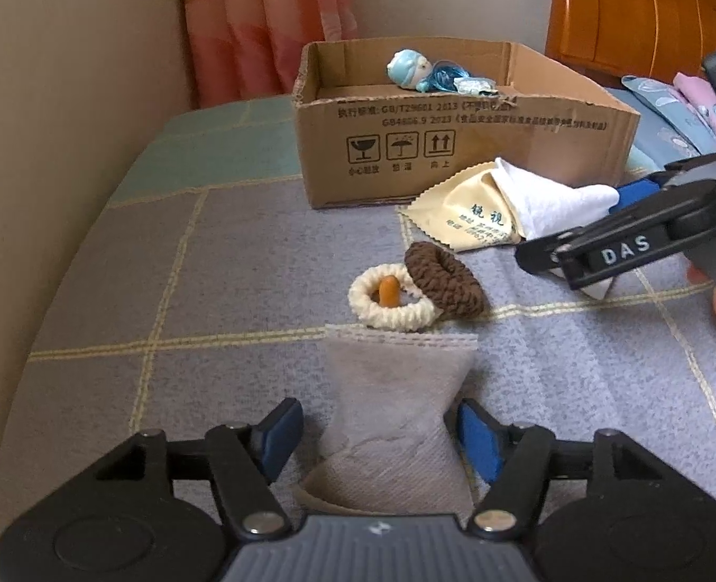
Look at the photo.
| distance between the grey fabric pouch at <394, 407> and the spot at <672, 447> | 0.138 metres |
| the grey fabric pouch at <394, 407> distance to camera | 0.139 metres |
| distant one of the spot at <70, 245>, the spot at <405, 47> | the spot at <405, 47> |
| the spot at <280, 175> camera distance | 0.298 metres |
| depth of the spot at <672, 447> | 0.131 metres |
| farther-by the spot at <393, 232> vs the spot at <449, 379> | 0.100 metres |
